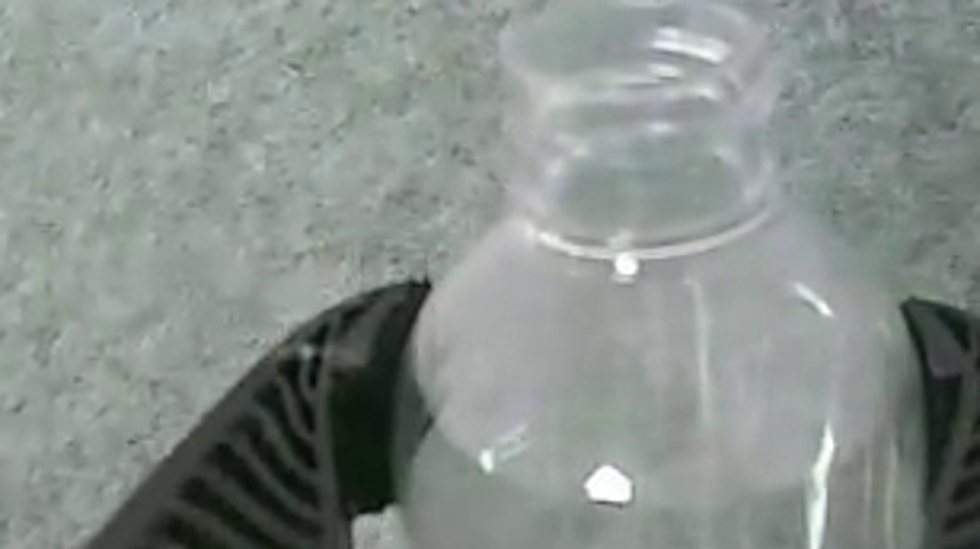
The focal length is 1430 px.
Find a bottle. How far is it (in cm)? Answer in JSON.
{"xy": [662, 406], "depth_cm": 11.4}
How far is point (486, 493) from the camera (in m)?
0.12
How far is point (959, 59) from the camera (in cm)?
30.5
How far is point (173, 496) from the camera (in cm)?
9.9
